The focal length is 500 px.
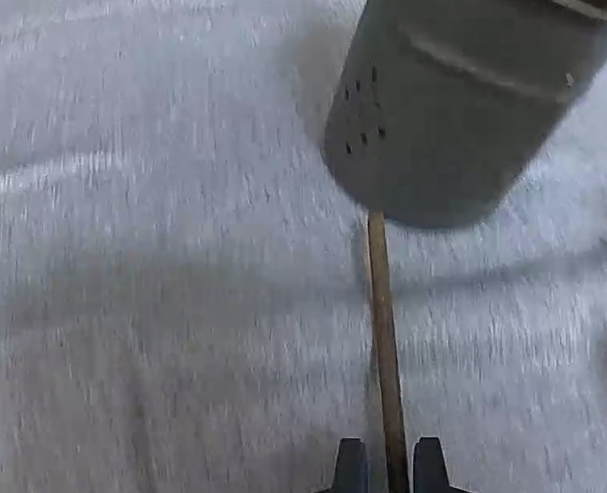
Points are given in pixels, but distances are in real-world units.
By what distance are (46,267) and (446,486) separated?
0.132m

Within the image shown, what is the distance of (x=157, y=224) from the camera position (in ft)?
0.521

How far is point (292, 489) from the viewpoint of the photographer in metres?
0.120

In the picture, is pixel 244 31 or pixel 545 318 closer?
pixel 545 318

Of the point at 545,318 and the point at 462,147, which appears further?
the point at 545,318

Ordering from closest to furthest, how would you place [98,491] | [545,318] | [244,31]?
[98,491] < [545,318] < [244,31]

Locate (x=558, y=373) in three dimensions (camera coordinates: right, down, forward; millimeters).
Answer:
(87, 42, 150)

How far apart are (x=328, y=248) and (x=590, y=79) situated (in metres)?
0.098

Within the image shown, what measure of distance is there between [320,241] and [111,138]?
90 millimetres

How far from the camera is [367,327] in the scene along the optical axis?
150 mm

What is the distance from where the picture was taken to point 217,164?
0.176 metres

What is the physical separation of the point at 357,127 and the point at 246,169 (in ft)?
0.143

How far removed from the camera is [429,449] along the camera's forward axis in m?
0.104

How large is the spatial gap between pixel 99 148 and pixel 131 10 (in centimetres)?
10.3

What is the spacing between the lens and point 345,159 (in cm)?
17.1

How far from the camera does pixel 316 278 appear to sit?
0.513 ft

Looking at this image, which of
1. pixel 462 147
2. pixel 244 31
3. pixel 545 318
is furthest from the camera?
pixel 244 31

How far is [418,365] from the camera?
145mm

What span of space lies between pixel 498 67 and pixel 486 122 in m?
0.020

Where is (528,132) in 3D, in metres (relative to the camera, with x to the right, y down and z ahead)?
(0.065, -0.036, 0.134)

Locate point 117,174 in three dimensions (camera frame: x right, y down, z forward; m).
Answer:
(-0.067, -0.027, 0.168)

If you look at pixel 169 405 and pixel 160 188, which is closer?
pixel 169 405

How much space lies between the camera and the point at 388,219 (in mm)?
173
